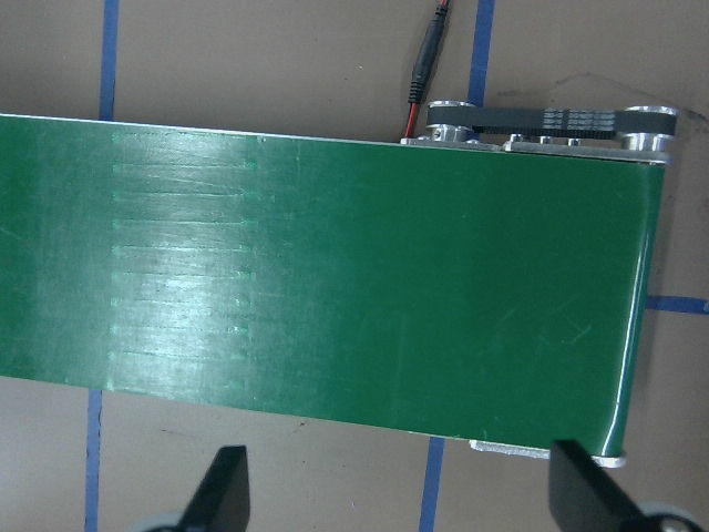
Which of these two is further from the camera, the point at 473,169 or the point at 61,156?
the point at 61,156

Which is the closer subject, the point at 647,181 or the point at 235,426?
the point at 647,181

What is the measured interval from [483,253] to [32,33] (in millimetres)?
332

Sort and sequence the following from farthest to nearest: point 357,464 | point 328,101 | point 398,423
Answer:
point 357,464
point 328,101
point 398,423

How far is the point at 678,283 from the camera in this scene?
0.32 m

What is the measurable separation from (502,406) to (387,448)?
4.35 inches

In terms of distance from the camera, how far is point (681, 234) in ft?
1.03

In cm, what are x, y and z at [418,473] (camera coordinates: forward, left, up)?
(34.9, -3.9, -14.4)

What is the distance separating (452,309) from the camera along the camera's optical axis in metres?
0.27

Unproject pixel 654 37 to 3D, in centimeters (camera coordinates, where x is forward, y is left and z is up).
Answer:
(30.4, -17.5, 13.5)

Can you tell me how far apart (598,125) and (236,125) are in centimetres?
21.7

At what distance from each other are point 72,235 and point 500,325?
239mm

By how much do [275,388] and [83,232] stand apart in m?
0.14

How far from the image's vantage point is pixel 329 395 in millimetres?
279

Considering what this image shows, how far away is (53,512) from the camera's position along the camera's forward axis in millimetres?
382

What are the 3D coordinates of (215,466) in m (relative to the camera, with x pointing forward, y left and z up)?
(0.131, 0.037, -0.052)

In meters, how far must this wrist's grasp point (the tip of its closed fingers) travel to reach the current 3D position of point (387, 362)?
0.11

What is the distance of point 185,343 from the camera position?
284mm

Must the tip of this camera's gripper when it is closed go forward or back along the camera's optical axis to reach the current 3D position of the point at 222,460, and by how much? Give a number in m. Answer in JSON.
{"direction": "back", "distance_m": 0.025}

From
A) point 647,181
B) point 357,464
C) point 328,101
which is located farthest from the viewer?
point 357,464

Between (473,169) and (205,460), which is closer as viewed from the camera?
(473,169)

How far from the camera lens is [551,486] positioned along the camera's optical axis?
0.15 metres

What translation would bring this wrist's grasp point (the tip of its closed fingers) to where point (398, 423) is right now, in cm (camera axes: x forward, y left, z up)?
(11.6, -0.9, -2.7)

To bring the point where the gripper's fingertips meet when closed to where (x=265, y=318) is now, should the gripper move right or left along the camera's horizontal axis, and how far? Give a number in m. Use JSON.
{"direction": "left", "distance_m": 0.063}

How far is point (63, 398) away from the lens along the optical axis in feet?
1.22

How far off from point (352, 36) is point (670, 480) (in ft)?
1.15

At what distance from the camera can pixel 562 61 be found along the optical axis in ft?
1.02
